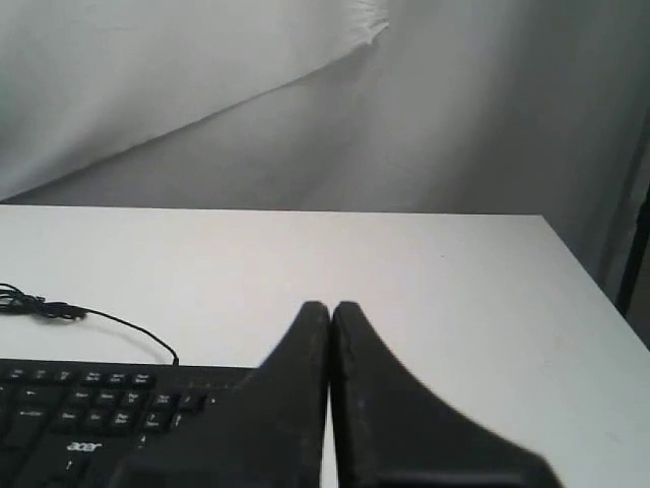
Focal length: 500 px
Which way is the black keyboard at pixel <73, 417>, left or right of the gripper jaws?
Left
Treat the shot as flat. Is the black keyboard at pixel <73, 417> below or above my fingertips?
Below
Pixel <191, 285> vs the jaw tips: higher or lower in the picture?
Higher
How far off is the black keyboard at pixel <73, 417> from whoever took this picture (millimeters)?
Around 365 millimeters
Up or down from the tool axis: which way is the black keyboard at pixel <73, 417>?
Down
